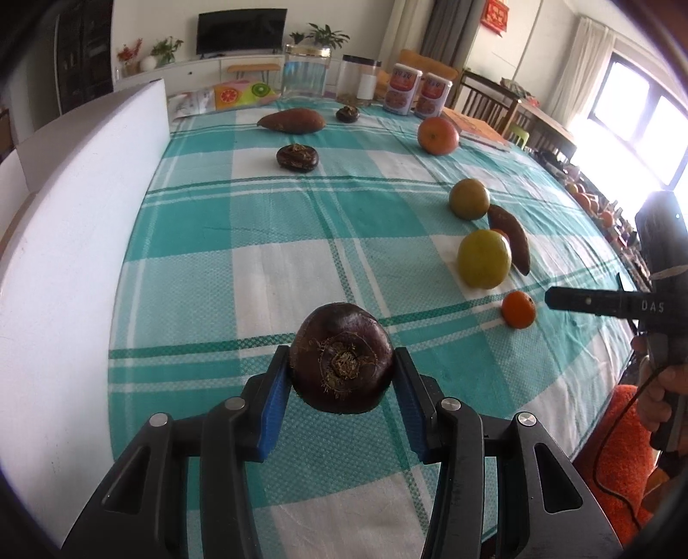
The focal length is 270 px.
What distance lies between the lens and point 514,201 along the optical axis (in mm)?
362

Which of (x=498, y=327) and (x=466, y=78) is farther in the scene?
(x=466, y=78)

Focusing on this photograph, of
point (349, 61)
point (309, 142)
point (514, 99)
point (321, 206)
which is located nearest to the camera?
point (321, 206)

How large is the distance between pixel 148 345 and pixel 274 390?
10.8 cm

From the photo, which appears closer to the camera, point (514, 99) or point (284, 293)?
point (284, 293)

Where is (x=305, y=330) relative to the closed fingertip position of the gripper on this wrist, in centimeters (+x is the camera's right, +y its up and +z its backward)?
(-1.4, 1.6, 2.4)

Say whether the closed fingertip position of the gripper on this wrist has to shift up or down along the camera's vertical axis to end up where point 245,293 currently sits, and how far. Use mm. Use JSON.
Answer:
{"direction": "up", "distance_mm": 29}

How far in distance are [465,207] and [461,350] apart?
6.62 inches

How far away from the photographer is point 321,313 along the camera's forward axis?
110 mm

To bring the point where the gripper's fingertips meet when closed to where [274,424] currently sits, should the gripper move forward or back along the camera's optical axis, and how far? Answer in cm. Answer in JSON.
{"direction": "back", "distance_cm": 5.2}

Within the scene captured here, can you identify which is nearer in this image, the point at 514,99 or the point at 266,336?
the point at 266,336

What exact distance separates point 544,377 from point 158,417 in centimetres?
26.1

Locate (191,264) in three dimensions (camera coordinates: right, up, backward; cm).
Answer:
(-11.0, 1.5, -17.5)

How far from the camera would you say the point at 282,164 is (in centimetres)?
26.4

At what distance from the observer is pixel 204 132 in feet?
1.004

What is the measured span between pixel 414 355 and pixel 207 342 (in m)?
0.133

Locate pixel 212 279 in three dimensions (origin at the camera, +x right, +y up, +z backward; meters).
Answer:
(-0.090, 0.004, -0.171)

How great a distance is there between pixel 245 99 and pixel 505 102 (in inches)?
97.41

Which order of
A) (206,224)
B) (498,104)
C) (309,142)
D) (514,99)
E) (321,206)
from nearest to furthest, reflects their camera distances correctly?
(206,224), (321,206), (309,142), (514,99), (498,104)

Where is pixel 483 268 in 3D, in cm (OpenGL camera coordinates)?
(11.5, 1.3, -19.3)

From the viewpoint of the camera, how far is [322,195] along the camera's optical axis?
0.821ft

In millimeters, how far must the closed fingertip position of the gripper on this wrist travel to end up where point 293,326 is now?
45

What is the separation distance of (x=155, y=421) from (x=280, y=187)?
0.233 m

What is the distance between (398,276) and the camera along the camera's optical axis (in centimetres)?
20.7

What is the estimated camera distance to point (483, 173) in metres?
0.397

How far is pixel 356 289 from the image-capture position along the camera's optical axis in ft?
0.625

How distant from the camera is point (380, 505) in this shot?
107 mm
